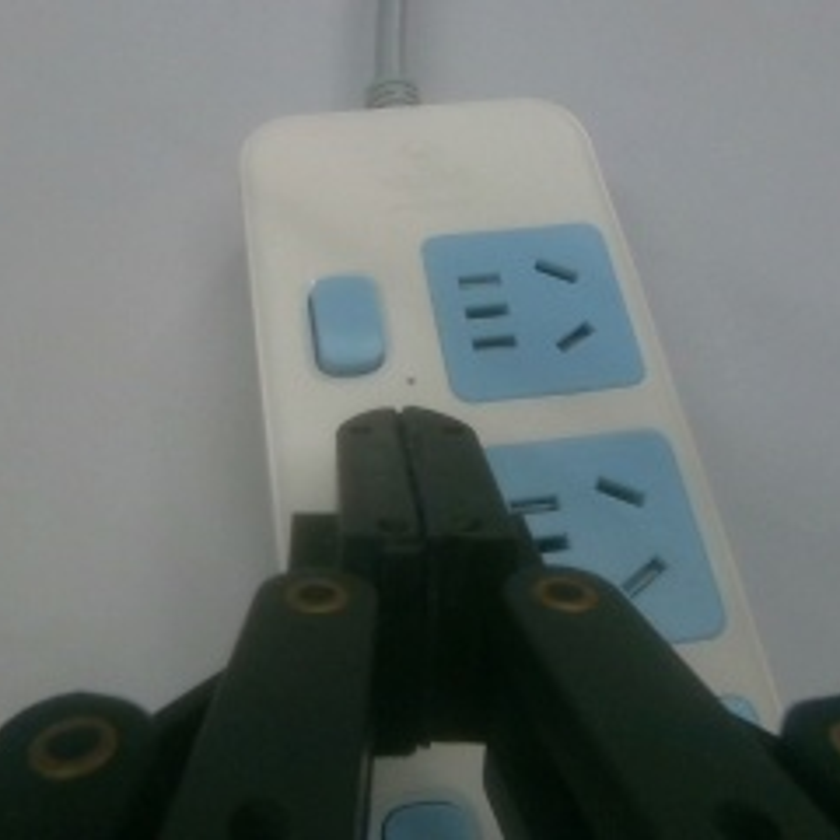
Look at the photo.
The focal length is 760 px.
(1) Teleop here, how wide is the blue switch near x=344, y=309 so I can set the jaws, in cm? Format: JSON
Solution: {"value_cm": 1.2}
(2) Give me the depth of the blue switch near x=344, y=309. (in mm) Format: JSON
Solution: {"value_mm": 134}
